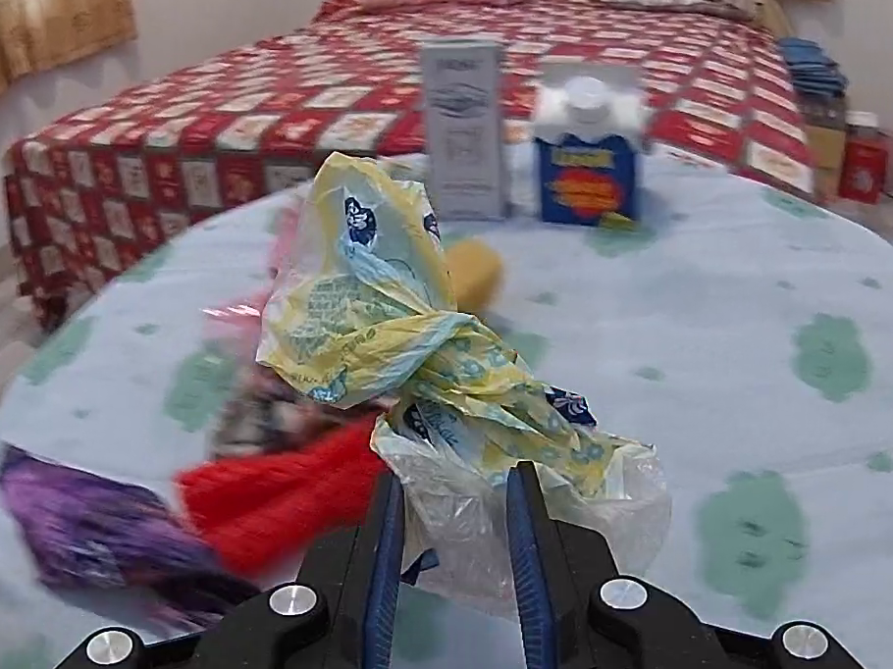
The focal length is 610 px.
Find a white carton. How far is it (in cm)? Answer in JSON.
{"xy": [463, 122], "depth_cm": 40.2}
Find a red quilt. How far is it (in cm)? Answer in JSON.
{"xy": [109, 183], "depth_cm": 99.6}
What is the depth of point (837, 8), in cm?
178.0
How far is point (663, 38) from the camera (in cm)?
122.1
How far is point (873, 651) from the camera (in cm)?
14.3
